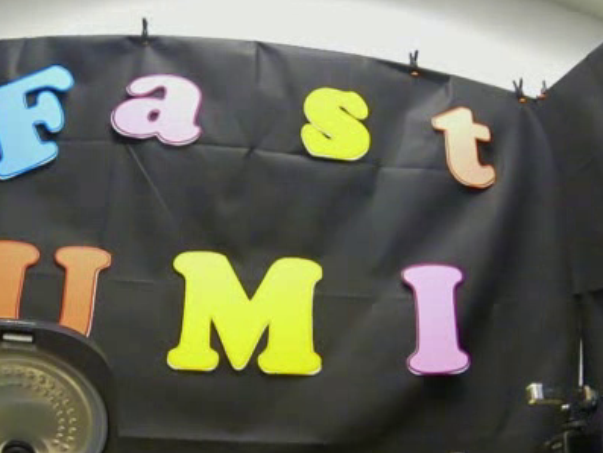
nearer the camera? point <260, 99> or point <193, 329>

point <193, 329>

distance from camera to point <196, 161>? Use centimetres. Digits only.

117

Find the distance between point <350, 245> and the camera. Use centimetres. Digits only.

120

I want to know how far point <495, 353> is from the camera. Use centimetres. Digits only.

114

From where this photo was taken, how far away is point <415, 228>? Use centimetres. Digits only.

126

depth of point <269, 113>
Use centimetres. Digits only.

128

